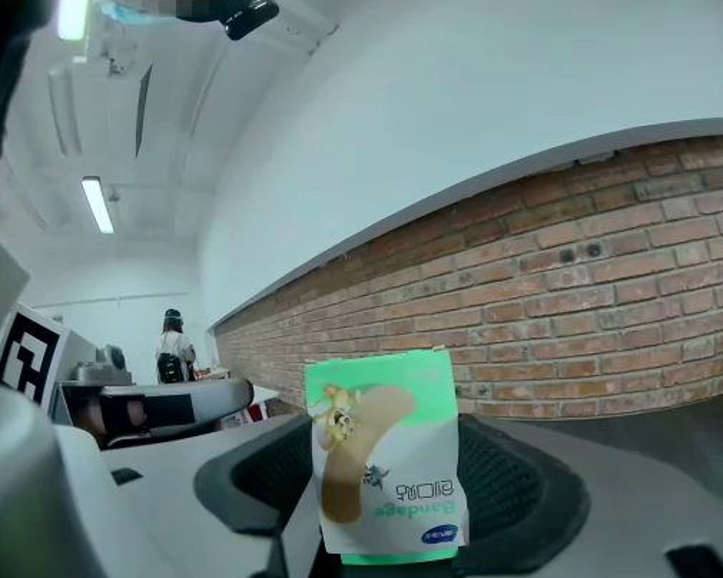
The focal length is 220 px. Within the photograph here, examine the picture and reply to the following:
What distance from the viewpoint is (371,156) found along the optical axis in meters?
0.646

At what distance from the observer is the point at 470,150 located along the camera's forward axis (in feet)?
1.416

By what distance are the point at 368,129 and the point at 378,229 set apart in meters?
0.351

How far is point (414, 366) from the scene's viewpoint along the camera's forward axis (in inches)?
3.53

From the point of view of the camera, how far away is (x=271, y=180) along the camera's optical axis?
117.9 centimetres

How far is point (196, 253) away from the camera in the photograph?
3396 mm

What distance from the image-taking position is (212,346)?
319.6 cm

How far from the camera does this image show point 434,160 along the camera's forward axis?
498 mm

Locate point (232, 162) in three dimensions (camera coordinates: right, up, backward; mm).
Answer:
(-1295, 1266, -1888)

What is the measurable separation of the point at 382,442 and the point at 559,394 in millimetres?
618

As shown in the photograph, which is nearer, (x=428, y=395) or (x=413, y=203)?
(x=428, y=395)

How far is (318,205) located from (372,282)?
1.237 feet

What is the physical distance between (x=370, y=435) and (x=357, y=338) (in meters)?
0.838

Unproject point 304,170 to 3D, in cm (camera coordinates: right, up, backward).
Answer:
(-26.5, 53.4, -92.5)

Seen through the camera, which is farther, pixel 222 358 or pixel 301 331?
pixel 222 358

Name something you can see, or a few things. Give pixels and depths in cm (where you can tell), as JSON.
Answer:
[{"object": "person", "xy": [172, 346]}, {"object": "small package", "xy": [384, 455], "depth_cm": 7.8}]

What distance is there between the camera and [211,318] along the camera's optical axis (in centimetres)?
263.0

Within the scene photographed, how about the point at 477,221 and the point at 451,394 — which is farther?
the point at 477,221
